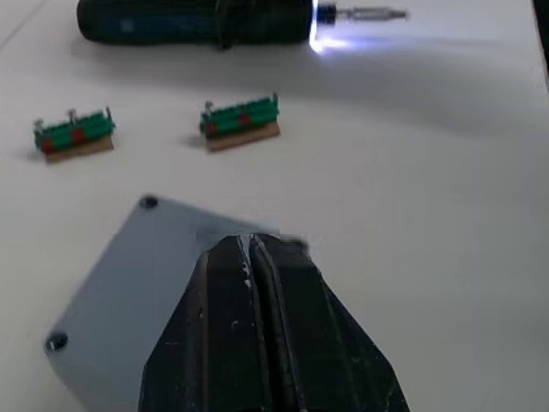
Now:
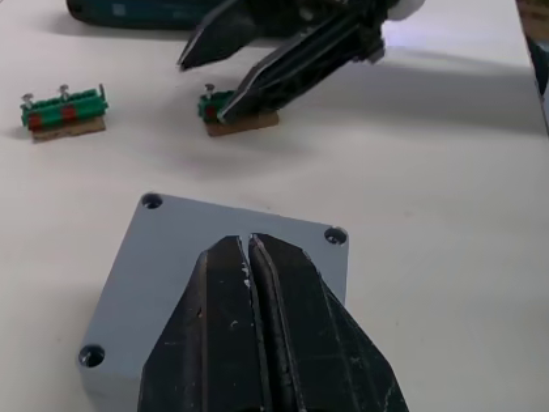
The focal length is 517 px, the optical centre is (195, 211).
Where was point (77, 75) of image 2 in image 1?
[87, 96]
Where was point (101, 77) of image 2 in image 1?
[109, 98]
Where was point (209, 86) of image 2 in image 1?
[209, 104]
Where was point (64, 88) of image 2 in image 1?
[72, 112]
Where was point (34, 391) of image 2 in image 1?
[40, 398]
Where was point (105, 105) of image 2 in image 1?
[112, 125]
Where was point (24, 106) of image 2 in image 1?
[36, 131]
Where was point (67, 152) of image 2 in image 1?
[76, 170]
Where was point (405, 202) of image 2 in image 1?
[402, 207]
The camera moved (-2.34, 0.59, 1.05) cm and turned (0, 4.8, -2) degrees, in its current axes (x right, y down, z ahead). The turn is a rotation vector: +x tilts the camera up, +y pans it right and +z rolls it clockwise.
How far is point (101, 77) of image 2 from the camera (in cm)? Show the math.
Same point in image 1: (109, 98)
Lens distortion: small
Without the rotation = (109, 98) rotated by (0, -4.8, 2) degrees = (68, 92)
Parallax in x = 68 - 101 = -33 px
Pixels from centre = 68 - 195 = -127 px
Depth = (focal length * move right - pixels from centre * move ahead) / parallax = (517 * (-2.34) - (-127) * 1.05) / (-33) = (-1209.78 - (-133.35)) / (-33) = -1076.43 / (-33) = 32.6 cm
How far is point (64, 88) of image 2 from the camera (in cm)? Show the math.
Same point in image 1: (72, 112)
Lens distortion: small
Without the rotation = (72, 112) rotated by (0, -4.8, 2) degrees = (29, 105)
Parallax in x = 29 - 64 = -35 px
Pixels from centre = 29 - 195 = -166 px
Depth = (focal length * move right - pixels from centre * move ahead) / parallax = (517 * (-2.34) - (-166) * 1.05) / (-35) = (-1209.78 - (-174.3)) / (-35) = -1035.48 / (-35) = 29.6 cm
